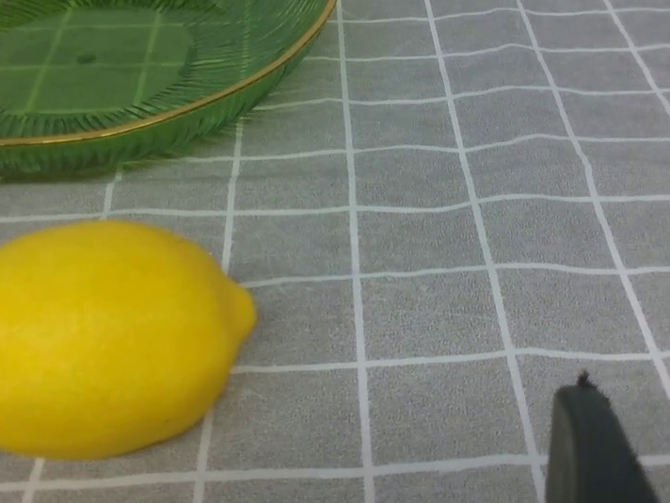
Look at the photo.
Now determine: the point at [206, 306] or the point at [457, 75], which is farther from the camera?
the point at [457, 75]
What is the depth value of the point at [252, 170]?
34.8 cm
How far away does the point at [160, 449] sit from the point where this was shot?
25.1 cm
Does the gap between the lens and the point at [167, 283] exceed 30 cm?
nope
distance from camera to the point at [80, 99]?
39.2 cm
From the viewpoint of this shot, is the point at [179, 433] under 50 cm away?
yep
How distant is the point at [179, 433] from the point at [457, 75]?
22.2 cm
